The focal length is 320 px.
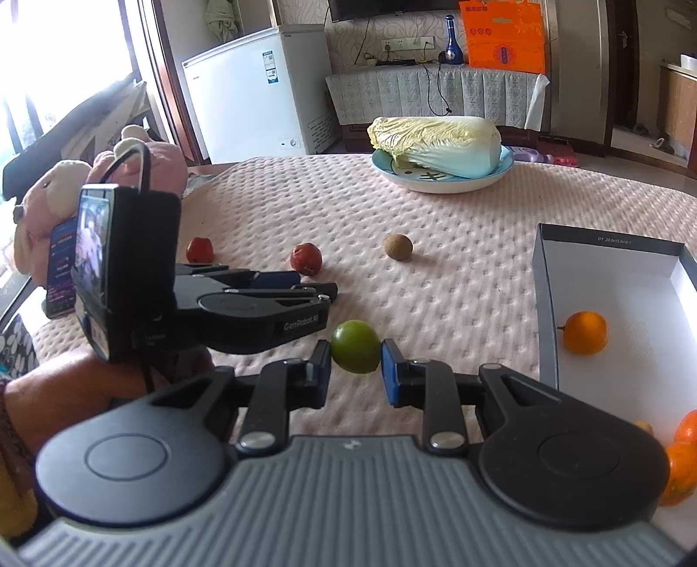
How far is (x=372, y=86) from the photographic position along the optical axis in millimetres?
1595

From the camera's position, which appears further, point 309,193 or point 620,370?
point 309,193

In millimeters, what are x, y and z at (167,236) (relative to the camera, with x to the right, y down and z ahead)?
(-78, -13, 118)

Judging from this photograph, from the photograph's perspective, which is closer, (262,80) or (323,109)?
(262,80)

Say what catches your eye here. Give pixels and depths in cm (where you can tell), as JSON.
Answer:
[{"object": "pink plush toy", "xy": [131, 162]}, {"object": "grey box", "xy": [545, 314]}, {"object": "green round fruit", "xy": [355, 347], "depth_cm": 13.2}]

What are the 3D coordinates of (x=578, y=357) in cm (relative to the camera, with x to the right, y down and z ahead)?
(15.7, 6.3, 18.0)

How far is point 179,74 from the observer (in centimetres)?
175.9

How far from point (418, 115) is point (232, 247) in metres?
1.55

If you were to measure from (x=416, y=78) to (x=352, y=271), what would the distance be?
1.56m

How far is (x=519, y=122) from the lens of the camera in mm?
1387

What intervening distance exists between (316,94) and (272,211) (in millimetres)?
1658

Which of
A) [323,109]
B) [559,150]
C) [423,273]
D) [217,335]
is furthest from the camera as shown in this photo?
[323,109]

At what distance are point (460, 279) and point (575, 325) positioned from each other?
0.11m

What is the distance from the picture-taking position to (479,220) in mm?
338

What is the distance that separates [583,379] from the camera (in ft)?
0.55

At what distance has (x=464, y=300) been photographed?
25.1 cm

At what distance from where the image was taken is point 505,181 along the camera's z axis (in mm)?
399

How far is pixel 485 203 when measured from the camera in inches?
14.33
